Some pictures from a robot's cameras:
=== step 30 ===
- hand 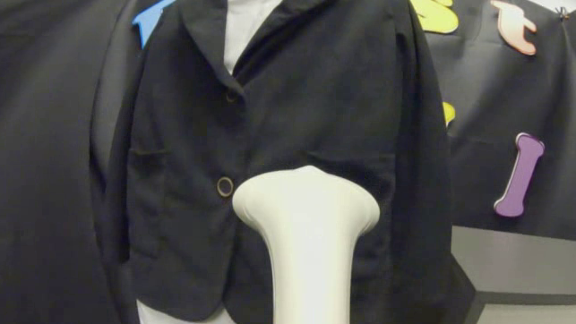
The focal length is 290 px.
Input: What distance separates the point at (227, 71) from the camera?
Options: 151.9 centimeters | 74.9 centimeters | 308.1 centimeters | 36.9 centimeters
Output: 36.9 centimeters
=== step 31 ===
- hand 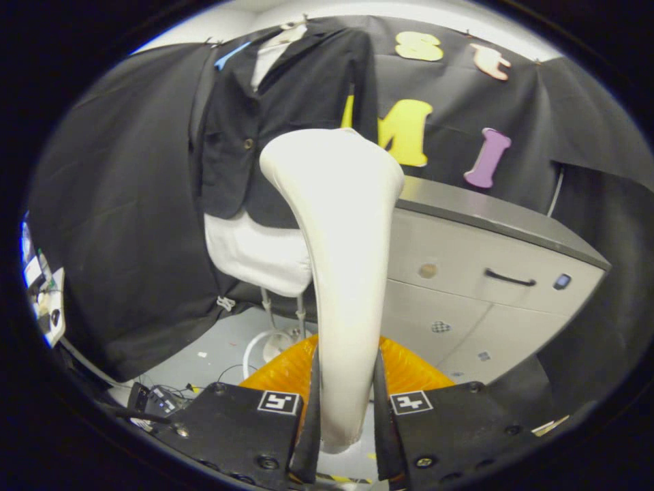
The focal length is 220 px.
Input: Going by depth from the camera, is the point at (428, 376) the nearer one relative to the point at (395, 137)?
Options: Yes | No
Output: Yes
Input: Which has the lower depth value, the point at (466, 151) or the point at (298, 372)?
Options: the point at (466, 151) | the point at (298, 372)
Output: the point at (298, 372)
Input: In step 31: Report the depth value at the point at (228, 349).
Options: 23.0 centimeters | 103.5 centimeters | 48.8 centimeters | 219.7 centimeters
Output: 48.8 centimeters
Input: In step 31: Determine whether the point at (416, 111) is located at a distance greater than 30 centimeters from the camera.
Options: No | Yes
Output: Yes
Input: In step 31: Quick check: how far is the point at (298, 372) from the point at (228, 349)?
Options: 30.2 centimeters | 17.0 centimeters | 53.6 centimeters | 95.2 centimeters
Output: 53.6 centimeters
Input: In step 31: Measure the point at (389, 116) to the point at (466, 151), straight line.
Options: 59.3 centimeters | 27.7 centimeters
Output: 27.7 centimeters
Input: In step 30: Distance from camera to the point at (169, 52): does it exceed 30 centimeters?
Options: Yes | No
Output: Yes
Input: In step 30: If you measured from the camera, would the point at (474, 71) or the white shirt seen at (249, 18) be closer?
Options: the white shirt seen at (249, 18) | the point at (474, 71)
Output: the white shirt seen at (249, 18)
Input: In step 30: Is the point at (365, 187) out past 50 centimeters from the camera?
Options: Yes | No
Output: No
